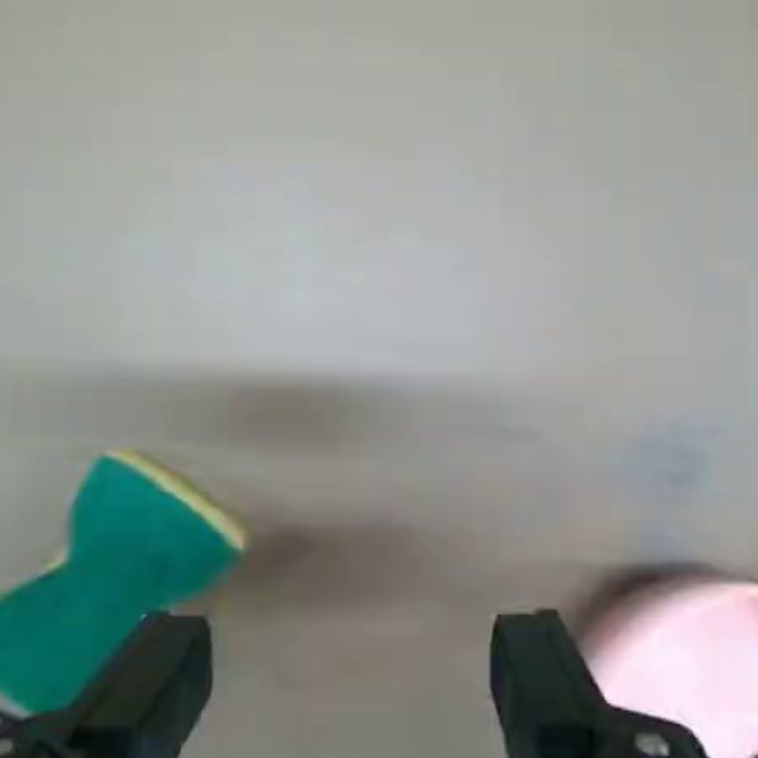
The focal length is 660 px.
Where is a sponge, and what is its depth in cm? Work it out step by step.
Pixel: (103, 574)
Edges: (11, 701), (189, 482)
Size in pixels = sqrt((189 - 11)^2 + (701 - 482)^2) = 282 px
Actual size: about 11.7 cm
Distance = focal length * actual size / size in pixels = 660 * 11.7 / 282 = 27.4 cm
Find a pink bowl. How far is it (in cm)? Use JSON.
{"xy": [734, 676], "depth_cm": 32.4}
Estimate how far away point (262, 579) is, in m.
0.300
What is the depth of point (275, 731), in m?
0.310
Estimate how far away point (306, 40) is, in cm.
27.5
